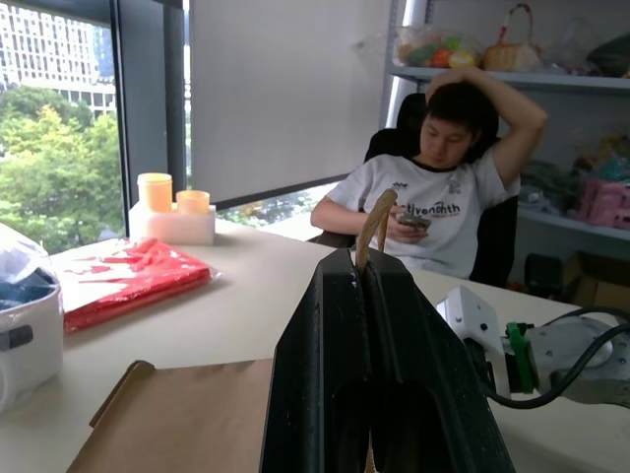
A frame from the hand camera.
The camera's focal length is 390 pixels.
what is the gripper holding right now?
a twisted tan paper or cord handle
Which one is more distant from the lens: the person at x=443, y=188 or the spot at pixel x=13, y=332? Tell me briefly.
It's the person at x=443, y=188.
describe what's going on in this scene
a black gripper is over a pale table, pinching a tan cord-like handle, with a flat brown paper item lying nearby. a person in a white t-shirt sits across the table looking at a phone, with one arm raised over their head. there are big windows with trees outside on the left and cluttered shelves on the right.
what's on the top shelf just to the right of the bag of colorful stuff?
a wicker basket with a handle
